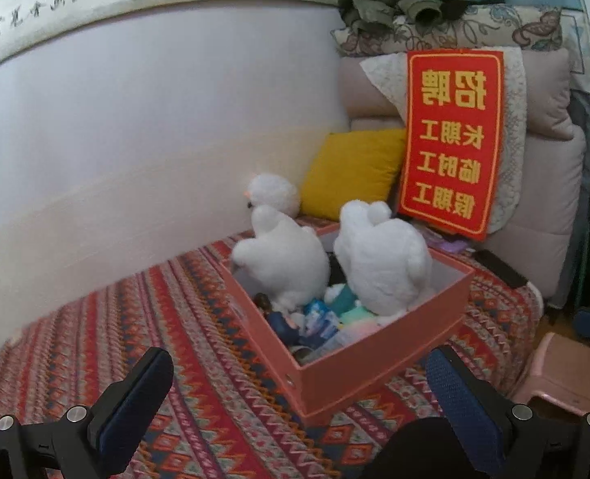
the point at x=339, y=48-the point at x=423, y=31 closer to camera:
The point at x=423, y=31
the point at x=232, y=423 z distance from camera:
15 inches
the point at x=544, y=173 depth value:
22 inches
